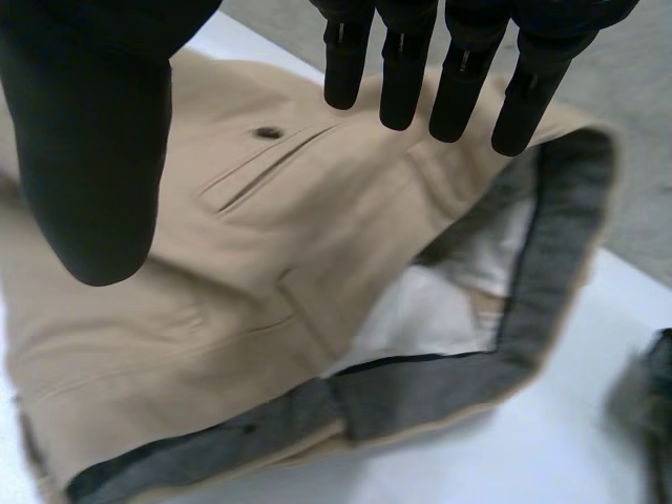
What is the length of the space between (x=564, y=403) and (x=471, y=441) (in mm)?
102

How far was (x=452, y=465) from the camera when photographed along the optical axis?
0.735 ft

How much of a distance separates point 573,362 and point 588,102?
387 mm

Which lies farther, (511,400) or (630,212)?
(630,212)

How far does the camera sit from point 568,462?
25.5cm

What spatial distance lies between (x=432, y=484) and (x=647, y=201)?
53.8 cm

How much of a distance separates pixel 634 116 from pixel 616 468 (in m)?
0.46

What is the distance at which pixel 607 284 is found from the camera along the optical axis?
0.50 m

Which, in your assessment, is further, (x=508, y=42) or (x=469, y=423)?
(x=508, y=42)

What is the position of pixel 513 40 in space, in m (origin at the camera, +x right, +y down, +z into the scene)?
(0.252, -0.289, 0.570)

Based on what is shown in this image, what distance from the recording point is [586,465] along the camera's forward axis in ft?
0.85

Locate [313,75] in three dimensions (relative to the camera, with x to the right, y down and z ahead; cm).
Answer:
(-3.3, -30.1, 71.4)

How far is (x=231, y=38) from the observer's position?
0.70 meters

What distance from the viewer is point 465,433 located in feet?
0.80

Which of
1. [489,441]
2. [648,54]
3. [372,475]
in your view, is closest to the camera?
[372,475]

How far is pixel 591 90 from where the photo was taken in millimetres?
543

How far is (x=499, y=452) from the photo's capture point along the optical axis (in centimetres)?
24.2
